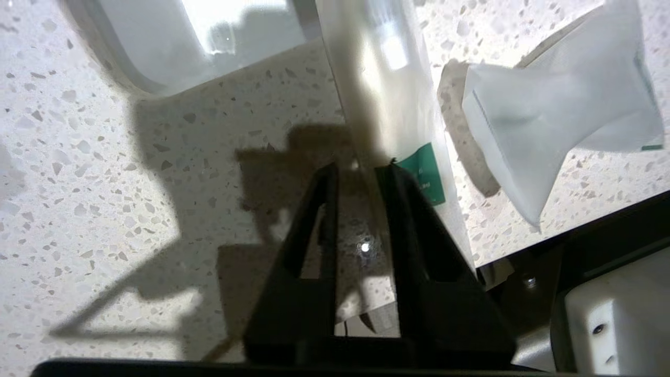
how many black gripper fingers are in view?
Two

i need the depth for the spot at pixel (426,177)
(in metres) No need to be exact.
Roughly 0.14 m from the viewpoint.

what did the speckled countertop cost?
Can't tell, the photo doesn't show what the countertop cost.

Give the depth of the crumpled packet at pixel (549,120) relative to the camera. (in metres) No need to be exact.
0.12 m or so.

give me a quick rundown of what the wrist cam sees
A black two-finger gripper is over a pale speckled countertop, with its shadow falling to the left. A long translucent packet runs down from the top edge to the fingers, with a pinched whitish packet to its right and part of a translucent white container at upper left. Some black and white equipment shows at the lower right.

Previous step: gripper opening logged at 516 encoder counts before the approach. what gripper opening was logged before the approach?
It was logged at 516 encoder counts.

